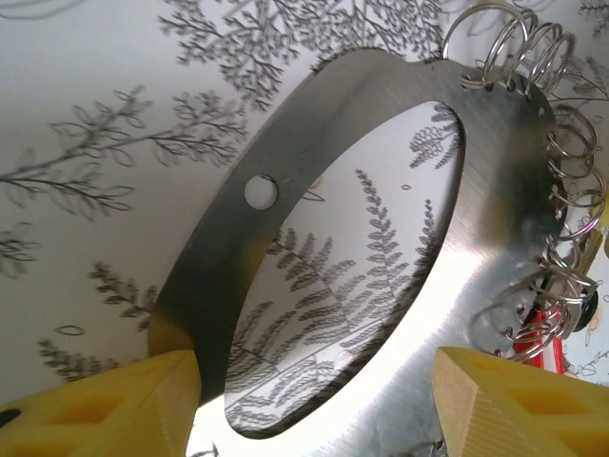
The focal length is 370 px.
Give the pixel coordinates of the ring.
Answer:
(485,80)

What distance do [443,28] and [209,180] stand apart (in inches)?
3.38

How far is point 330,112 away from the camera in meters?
0.102

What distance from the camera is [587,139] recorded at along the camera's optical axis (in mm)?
152

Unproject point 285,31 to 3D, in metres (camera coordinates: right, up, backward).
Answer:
(-0.006, 0.050, -0.093)

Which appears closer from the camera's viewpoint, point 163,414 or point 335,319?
point 163,414

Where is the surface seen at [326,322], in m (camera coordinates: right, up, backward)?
(0.006, -0.028, -0.111)

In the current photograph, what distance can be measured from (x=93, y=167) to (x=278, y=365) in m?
0.070

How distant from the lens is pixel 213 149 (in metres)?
0.090

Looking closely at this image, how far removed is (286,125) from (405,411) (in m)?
0.106

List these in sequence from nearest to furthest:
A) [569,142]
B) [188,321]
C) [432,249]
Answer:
[188,321]
[432,249]
[569,142]

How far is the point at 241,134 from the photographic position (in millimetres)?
93

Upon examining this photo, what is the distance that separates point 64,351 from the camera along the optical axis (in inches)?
3.27

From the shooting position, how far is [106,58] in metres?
0.078

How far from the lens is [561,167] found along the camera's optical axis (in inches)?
5.81

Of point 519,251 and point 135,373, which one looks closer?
point 135,373

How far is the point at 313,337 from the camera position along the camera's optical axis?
0.110 metres

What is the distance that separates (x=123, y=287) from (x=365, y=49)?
0.089 m
